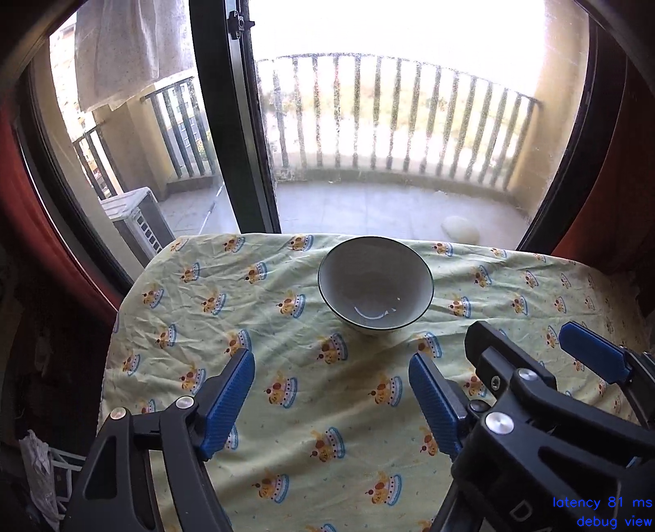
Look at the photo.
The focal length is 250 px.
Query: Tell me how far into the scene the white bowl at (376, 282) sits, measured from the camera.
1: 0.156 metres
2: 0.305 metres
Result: 2
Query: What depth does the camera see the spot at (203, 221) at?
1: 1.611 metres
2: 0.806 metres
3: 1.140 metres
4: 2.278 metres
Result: 1
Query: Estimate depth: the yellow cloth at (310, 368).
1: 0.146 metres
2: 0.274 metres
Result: 2
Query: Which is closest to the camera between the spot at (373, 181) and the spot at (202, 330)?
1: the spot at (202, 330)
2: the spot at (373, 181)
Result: 1
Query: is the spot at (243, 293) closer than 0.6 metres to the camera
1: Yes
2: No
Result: 1
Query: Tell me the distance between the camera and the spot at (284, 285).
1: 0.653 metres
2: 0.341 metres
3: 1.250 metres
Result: 2
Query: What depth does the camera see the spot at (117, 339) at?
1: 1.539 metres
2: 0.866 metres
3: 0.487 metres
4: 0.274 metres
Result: 4
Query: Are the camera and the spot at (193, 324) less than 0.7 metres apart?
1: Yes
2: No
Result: 1
